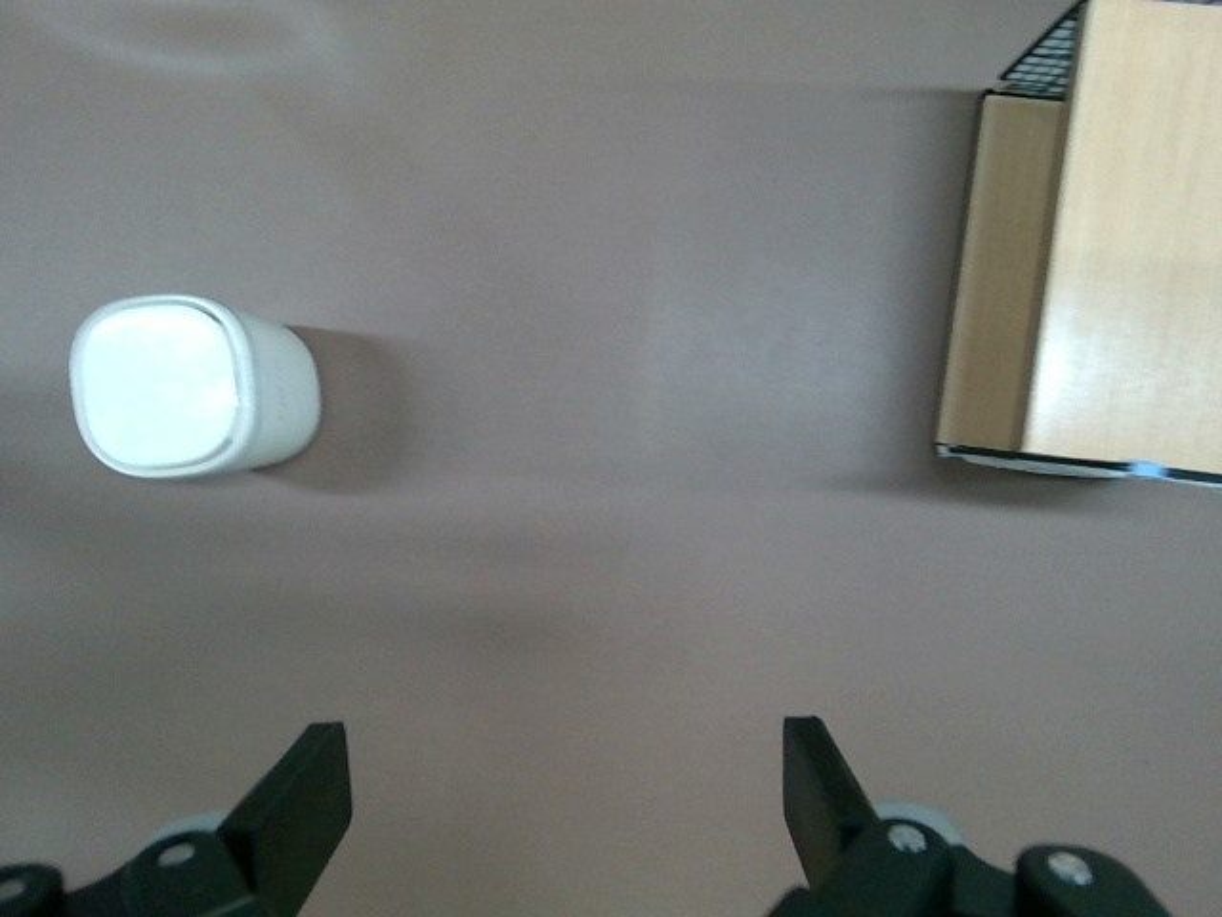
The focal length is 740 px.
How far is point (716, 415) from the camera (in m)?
0.628
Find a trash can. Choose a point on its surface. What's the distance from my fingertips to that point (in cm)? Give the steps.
Where the fingertips would meet: pixel (573, 712), depth ≈ 15.5 cm
Trash can: pixel (188, 384), depth ≈ 51.6 cm
Ahead = object depth − fingertip depth = 51.6 − 15.5 = 36.1 cm
Right of the fingertips ≈ -29.5 cm
Down from the fingertips ≈ -10.6 cm
Straight-line distance = √(ahead² + right² + down²) = √(36.1² + (-29.5)² + (-10.6)²) = 47.8 cm
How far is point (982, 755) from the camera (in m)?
0.633
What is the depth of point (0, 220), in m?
0.651
